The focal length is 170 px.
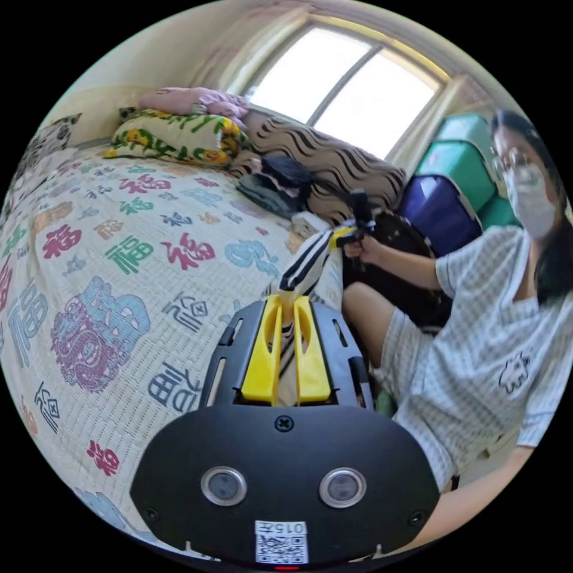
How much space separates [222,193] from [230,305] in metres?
0.645

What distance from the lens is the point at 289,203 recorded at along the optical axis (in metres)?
0.860

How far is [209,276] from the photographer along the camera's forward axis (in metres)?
0.357

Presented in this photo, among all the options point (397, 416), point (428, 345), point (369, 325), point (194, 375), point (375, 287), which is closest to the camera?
point (194, 375)

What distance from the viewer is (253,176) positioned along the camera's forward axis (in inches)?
31.44

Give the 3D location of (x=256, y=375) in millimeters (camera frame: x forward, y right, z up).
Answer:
(68, -14, -36)

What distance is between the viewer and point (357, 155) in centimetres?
84.7

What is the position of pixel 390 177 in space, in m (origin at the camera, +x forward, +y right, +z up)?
(0.841, 0.688, 0.768)

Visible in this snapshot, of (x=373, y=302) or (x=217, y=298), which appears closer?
(x=217, y=298)

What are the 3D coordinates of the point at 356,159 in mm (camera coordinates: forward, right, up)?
(857, 459, 886)

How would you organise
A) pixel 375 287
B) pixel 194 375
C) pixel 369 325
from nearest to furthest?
pixel 194 375, pixel 369 325, pixel 375 287

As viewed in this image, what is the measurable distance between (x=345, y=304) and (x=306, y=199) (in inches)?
29.34

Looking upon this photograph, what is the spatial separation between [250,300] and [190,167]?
1.053 meters

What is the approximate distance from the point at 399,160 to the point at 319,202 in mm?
803

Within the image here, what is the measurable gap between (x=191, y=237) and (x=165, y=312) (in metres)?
0.240

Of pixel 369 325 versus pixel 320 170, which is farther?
pixel 320 170

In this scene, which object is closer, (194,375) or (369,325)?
(194,375)

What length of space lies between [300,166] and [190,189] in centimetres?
62.2

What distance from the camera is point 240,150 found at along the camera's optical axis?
3.253 feet

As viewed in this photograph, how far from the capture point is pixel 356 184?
3.074 feet

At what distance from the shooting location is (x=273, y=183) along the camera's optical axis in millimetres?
795

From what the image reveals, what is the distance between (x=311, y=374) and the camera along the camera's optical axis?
0.068 metres

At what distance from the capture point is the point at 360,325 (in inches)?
23.33
